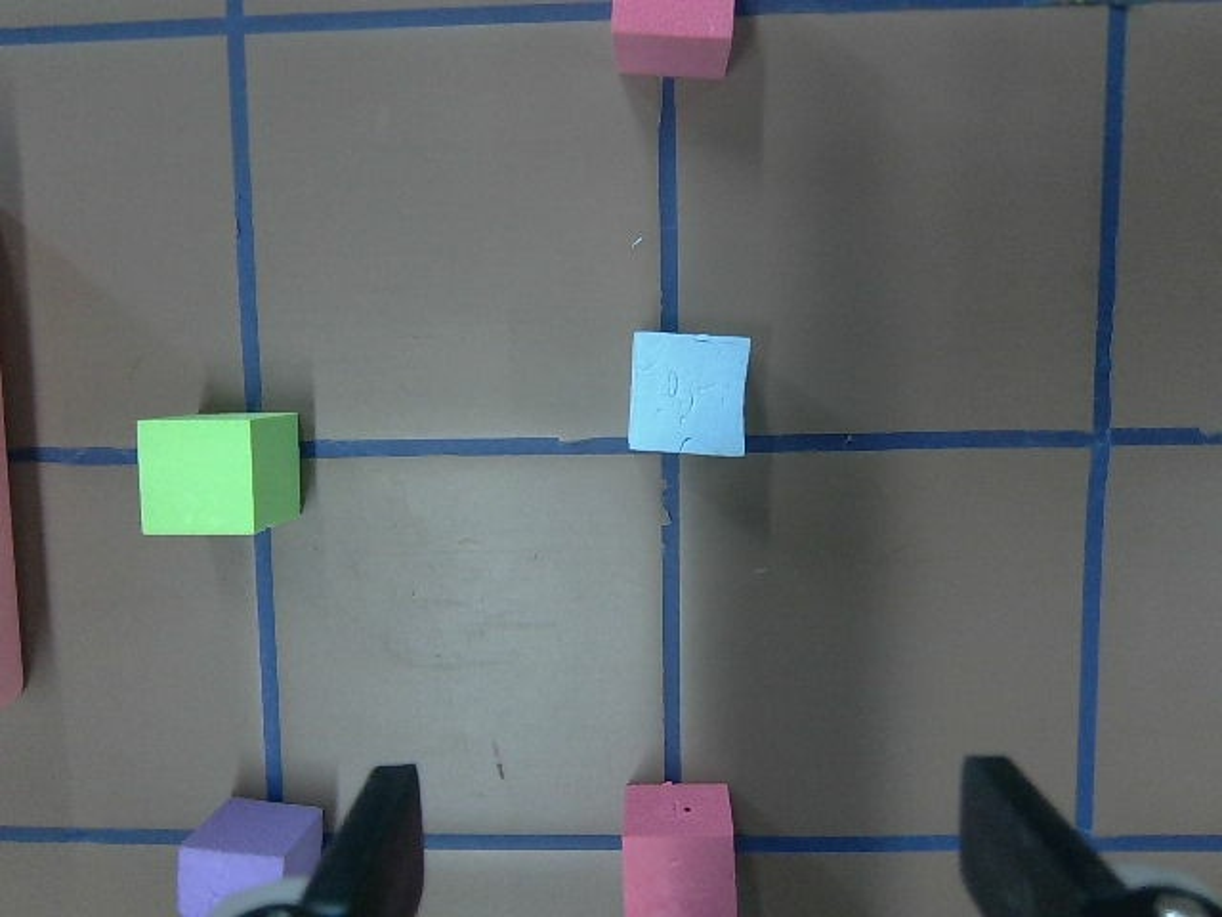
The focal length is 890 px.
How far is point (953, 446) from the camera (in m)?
0.500
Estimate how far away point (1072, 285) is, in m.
0.486
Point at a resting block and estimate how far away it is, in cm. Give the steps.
Pixel: (218, 472)
Opposite edges: (140, 473), (298, 473)
Size in the image = 298 - 140 = 158 px
True size ≈ 7.9 cm
Distance = focal length * true size / size in the image = 890 * 7.9 / 158 = 44.5 cm
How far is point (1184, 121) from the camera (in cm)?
47.2
